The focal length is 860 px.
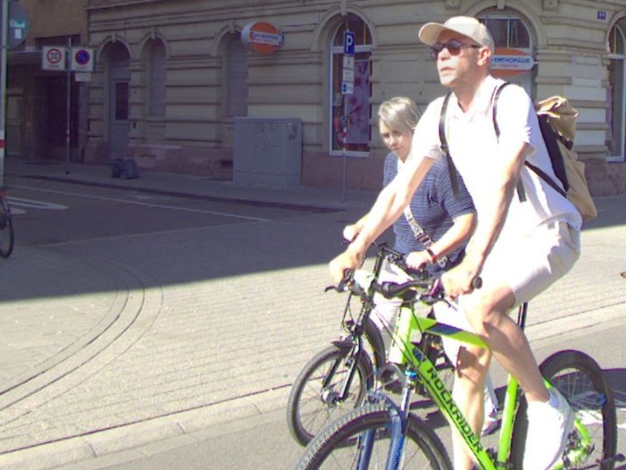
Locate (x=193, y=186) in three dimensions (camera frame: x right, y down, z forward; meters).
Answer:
(-2.67, -1.05, 19.23)

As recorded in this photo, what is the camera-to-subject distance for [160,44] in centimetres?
2301

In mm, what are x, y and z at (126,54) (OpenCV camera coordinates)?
(-5310, -4923, 24065)

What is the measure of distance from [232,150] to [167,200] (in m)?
4.47

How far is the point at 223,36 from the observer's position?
21.0 m

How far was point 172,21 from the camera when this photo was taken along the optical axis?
22.1 meters

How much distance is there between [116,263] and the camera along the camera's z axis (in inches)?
377

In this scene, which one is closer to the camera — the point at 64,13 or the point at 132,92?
the point at 132,92

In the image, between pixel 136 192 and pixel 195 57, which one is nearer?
pixel 136 192

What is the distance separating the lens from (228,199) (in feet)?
58.3

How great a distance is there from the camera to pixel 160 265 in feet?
30.7

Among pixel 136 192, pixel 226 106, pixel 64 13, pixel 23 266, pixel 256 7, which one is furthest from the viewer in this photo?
pixel 64 13

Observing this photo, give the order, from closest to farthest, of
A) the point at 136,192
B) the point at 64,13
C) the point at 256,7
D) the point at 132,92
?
1. the point at 136,192
2. the point at 256,7
3. the point at 132,92
4. the point at 64,13

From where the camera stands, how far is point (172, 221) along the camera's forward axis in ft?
43.9

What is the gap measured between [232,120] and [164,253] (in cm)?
1146

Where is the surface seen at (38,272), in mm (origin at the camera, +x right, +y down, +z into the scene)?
(-2756, 353, 8722)

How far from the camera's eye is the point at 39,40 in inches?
1041

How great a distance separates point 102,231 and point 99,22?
13.5m

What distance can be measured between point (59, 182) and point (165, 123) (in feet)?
11.9

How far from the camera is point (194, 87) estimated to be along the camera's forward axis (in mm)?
21758

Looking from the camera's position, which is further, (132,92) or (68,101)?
(68,101)

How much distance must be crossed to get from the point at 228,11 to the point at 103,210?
7.89 metres

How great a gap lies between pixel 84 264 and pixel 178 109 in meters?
13.3
